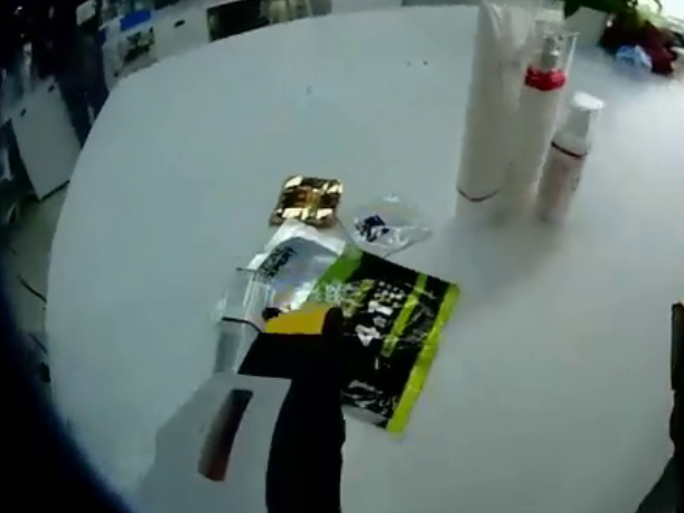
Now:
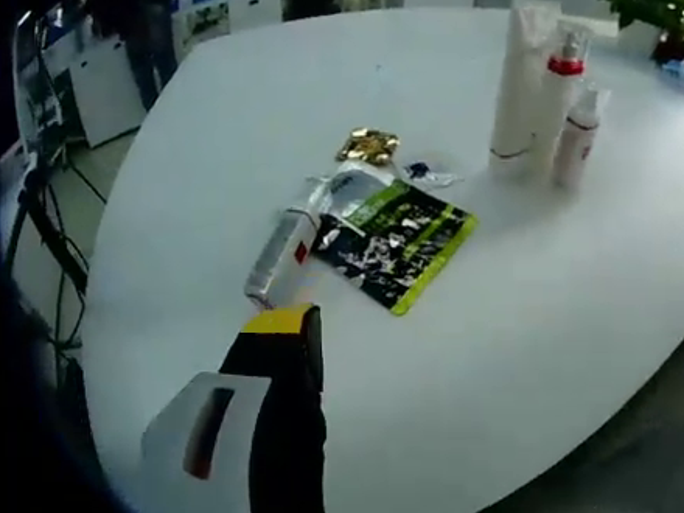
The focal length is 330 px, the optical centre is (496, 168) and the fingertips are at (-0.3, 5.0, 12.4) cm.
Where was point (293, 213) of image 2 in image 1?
[231, 323]
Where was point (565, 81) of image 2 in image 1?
[545, 97]
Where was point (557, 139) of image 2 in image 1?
[540, 167]
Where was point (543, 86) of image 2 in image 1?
[520, 105]
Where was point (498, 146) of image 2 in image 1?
[467, 187]
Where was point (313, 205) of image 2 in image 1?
[253, 305]
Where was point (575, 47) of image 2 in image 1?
[556, 54]
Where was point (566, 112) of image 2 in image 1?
[550, 136]
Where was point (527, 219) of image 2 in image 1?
[514, 276]
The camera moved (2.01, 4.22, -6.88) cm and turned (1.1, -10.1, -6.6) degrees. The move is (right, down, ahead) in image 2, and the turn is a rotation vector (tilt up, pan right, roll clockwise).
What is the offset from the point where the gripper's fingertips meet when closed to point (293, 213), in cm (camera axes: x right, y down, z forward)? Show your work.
Match in image 1: (231, 323)
Lens distortion: too large to triangulate
Depth ≈ 22.3 cm
Right of the camera ≈ -16.1 cm
Down from the camera ≈ 3.6 cm
From the fingertips = (right, down, depth) − fingertips = (-16.1, 3.6, 22.3) − (-0.3, 5.0, 12.4) = (-15.8, -1.4, 9.9) cm
Would the fingertips close on that exact spot? no
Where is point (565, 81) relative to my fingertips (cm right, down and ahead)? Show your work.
Match in image 1: (545, 97)
Lens distortion: small
With the camera's turn undone = (545, 97) rotated by (-1.1, 10.1, 6.6) degrees = (614, 110)
Disparity in x = 614 − 565 = 49 px
Pixels from centre = 614 − 496 = 118 px
Depth = (focal length × move right − pixels from centre × move ahead) / disparity = (330 × 2.01 − 118 × (-6.88)) / 49 = (663.3 − (-811.84)) / 49 = 1475.14 / 49 = 30.1 cm
Right of the camera ≈ 6.5 cm
Down from the camera ≈ -8.2 cm
From the fingertips = (right, down, depth) − fingertips = (6.5, -8.2, 30.1) − (-0.3, 5.0, 12.4) = (6.8, -13.2, 17.7) cm
Would the fingertips close on that exact spot? no
